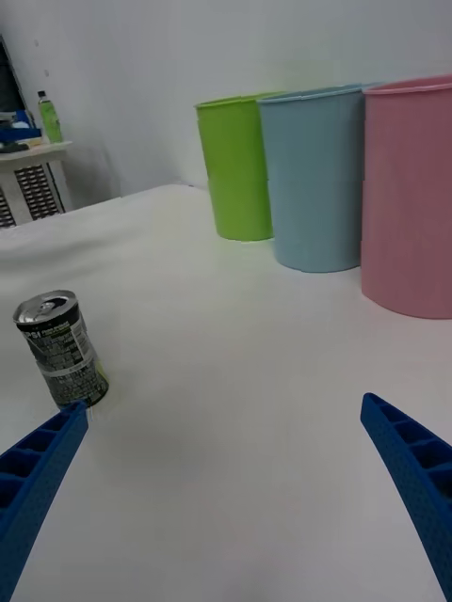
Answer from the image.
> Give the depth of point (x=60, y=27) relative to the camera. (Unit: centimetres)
approximately 154.4 centimetres
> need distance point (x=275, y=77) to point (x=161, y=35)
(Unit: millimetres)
approximately 450 millimetres
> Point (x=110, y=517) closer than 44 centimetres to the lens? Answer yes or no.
yes
